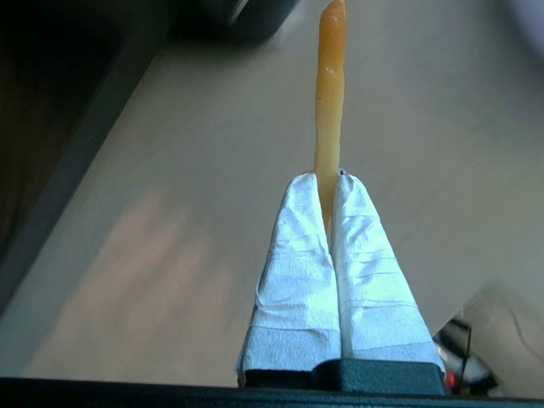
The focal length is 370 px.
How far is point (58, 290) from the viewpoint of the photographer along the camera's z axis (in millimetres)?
287

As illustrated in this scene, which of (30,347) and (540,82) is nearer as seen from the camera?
(540,82)

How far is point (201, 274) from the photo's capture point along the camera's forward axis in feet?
0.88

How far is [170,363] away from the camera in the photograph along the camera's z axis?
27.8cm

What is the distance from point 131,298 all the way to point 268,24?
0.705 feet

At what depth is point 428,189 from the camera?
234 millimetres

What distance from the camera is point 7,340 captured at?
299 mm

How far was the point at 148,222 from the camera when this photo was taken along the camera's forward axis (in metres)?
0.27

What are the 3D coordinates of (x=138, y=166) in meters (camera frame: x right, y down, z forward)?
(-0.094, -0.027, 0.264)

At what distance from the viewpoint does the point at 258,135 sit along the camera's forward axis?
0.817 feet

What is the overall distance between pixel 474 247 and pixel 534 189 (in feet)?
0.17

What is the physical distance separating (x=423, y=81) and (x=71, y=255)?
0.912 ft

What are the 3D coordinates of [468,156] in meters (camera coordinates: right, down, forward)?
(0.126, -0.030, 0.228)

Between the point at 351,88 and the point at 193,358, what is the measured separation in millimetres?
223

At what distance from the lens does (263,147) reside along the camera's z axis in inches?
9.82

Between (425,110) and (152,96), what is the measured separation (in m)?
0.18

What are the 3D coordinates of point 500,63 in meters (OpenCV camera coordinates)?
(0.142, -0.088, 0.219)

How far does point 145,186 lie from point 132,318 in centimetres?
10.1

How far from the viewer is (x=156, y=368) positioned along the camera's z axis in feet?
0.92
